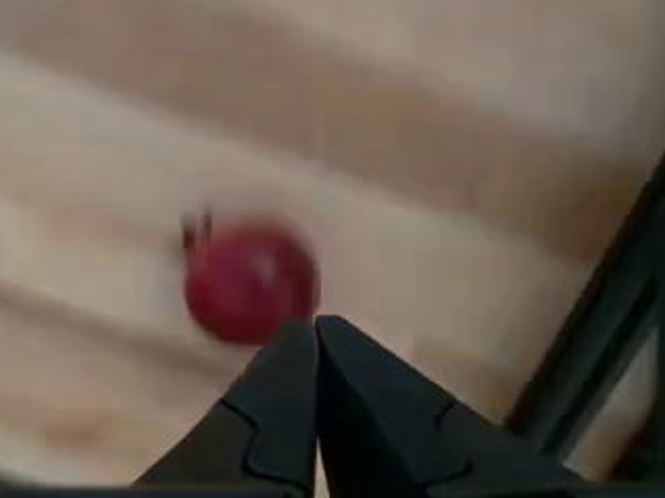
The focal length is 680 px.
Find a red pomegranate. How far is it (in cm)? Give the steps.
Position in the image: (253, 278)
Endpoints: (186, 280), (317, 280)
Size in the image = 317 - 186 = 131 px
Real size: about 4.6 cm
Distance from the camera = focal length * real size / size in the image = 680 * 4.6 / 131 = 23.9 cm
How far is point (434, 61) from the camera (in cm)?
24.2
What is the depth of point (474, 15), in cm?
23.6
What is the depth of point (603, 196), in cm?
25.2
